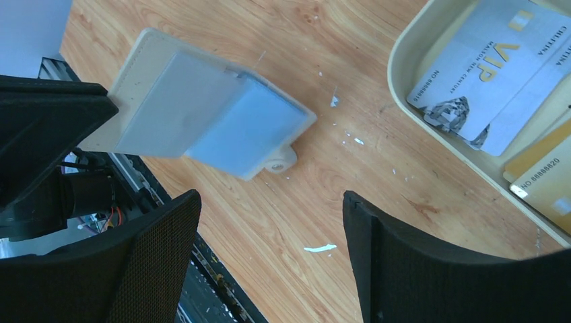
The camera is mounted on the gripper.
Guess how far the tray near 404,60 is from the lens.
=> 20.2 cm
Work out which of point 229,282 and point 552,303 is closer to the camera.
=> Point 552,303
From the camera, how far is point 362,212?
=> 11.1 cm
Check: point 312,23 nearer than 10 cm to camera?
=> Nope
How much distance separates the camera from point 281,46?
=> 28.2 cm
